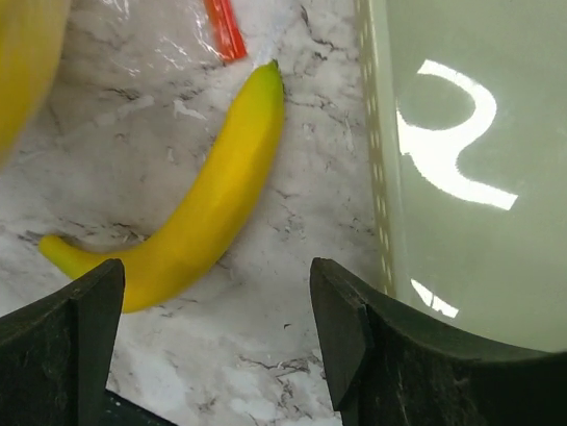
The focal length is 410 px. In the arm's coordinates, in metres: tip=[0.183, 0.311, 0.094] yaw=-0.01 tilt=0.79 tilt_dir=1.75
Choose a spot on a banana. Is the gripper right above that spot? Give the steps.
Banana: pixel (179, 253)
Where the gripper would land: (246, 235)
Error right in the image ≈ -0.027 m
Error up in the image ≈ -0.004 m
Image right, in the arm's axes = (cos(yaw), sin(yaw)) = (cos(-0.01), sin(-0.01)) = (1.000, -0.010)
Image up, in the arm's axes = (-sin(yaw), cos(yaw)) = (0.010, 1.000)
Move = error right × image right + error up × image up = -0.027 × (1.000, -0.010) + (-0.004) × (0.010, 1.000) = (-0.027, -0.004) m
New position = tip + move = (0.183, 0.311) + (-0.027, -0.004) = (0.156, 0.307) m
Distance to move = √((-0.027)² + (-0.004)²) = 0.027 m
Lined up (within 0.02 m)? 0.027 ≥ 0.02, so no
